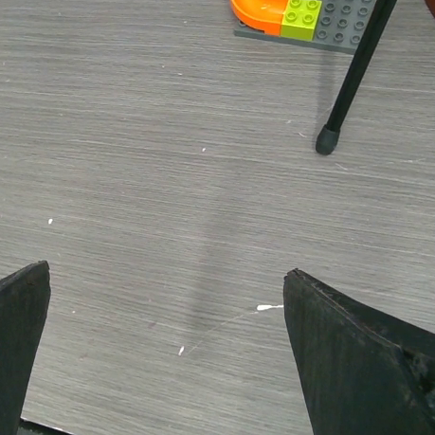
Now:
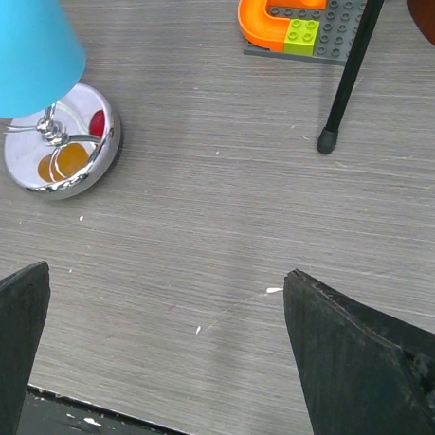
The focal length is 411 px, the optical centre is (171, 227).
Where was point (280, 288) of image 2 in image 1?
[271, 304]
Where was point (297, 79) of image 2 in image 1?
[294, 66]
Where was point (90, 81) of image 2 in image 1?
[58, 62]
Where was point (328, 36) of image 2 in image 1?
[330, 18]
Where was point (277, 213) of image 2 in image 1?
[269, 221]
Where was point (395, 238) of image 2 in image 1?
[399, 252]
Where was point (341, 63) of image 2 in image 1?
[345, 51]
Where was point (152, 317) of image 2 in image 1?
[130, 336]
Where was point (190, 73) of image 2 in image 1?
[174, 56]
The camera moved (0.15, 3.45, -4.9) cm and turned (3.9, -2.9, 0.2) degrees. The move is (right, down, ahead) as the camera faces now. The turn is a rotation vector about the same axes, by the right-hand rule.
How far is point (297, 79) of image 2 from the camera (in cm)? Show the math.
Match in image 1: (294, 66)
Lens distortion: small
Without the rotation = (294, 66) rotated by (-3.9, 2.9, -0.2) degrees = (313, 95)
Disparity in x = 313 - 297 = 16 px
Pixels from centre = 313 - 171 = 142 px
Depth = (focal length * move right - pixels from centre * move ahead) / disparity = (411 * 0.15 - 142 * (-4.9)) / 16 = (61.65 - (-695.8)) / 16 = 757.45 / 16 = 47.3 cm
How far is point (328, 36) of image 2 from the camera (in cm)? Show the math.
Match in image 1: (330, 18)
Lens distortion: small
Without the rotation = (330, 18) rotated by (-3.9, 2.9, -0.2) degrees = (348, 48)
Disparity in x = 348 - 328 = 20 px
Pixels from centre = 348 - 171 = 177 px
Depth = (focal length * move right - pixels from centre * move ahead) / disparity = (411 * 0.15 - 177 * (-4.9)) / 20 = (61.65 - (-867.3)) / 20 = 928.95 / 20 = 46.4 cm
